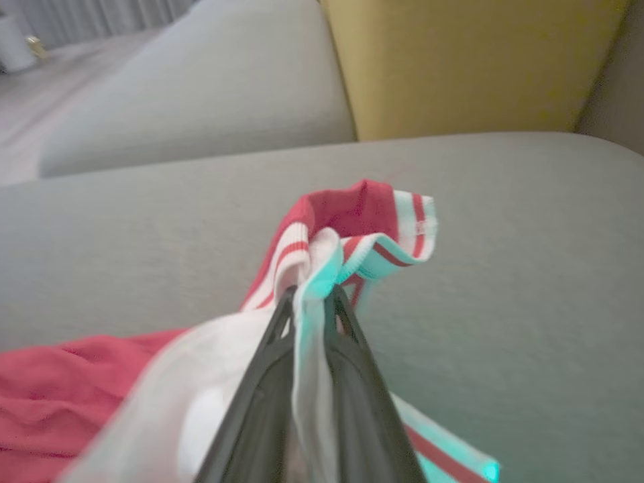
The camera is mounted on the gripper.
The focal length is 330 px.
camera-to-spot at pixel (486, 94) distance:
44.8 centimetres
depth reading for the spot at pixel (532, 329):
19.1 centimetres
camera depth of the spot at pixel (548, 204):
27.1 centimetres
viewer distance to the spot at pixel (85, 78):
216.4 centimetres
distance camera to the spot at pixel (642, 413):
15.5 centimetres
